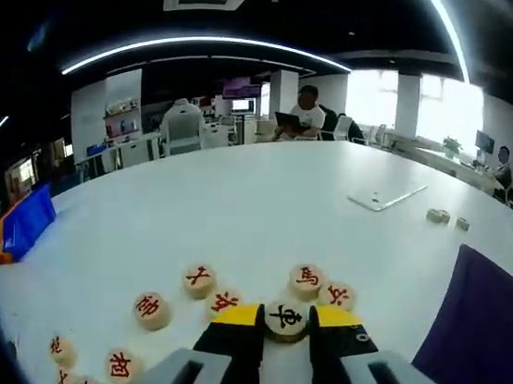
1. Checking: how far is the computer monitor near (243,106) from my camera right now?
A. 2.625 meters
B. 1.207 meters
A. 2.625 meters
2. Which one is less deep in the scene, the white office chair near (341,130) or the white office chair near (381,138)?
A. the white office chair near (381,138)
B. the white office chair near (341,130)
B. the white office chair near (341,130)
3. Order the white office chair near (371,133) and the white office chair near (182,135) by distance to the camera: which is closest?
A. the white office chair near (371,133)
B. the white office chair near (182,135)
B. the white office chair near (182,135)
